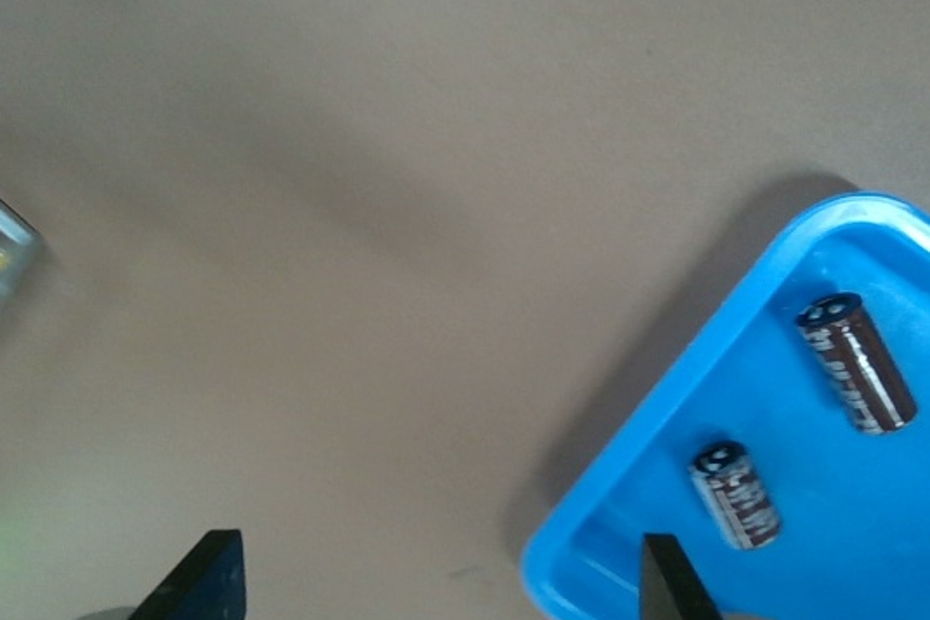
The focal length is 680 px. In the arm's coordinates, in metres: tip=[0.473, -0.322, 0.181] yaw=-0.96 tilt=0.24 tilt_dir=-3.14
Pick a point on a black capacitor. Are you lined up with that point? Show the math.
Black capacitor: pixel (838, 332)
Spot straight below the gripper: (514, 332)
Offset right in the picture ≈ 0.144 m
Offset up in the picture ≈ 0.014 m
Picture right, in the arm's axes = (cos(yaw), sin(yaw)) = (cos(-0.96), sin(-0.96)) = (0.574, -0.819)
Picture up, in the arm's axes = (-sin(yaw), cos(yaw)) = (0.819, 0.574)
Move = offset right × picture right + offset up × picture up = 0.144 × (0.574, -0.819) + 0.014 × (0.819, 0.574) = (0.094, -0.110) m
Goal = tip + move = (0.473, -0.322) + (0.094, -0.110) = (0.567, -0.432) m
Distance to move = √(0.094² + (-0.110)²) = 0.145 m
Lined up (within 0.02 m)? 0.145 ≥ 0.02, so no
